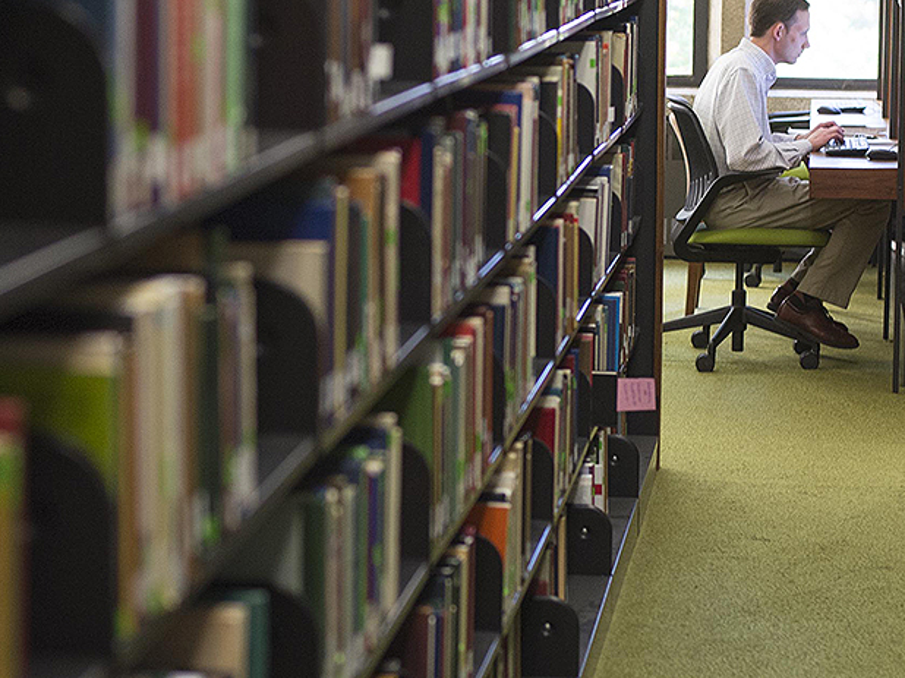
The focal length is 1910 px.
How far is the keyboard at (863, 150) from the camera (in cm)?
658.2
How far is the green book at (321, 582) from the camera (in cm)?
201.0
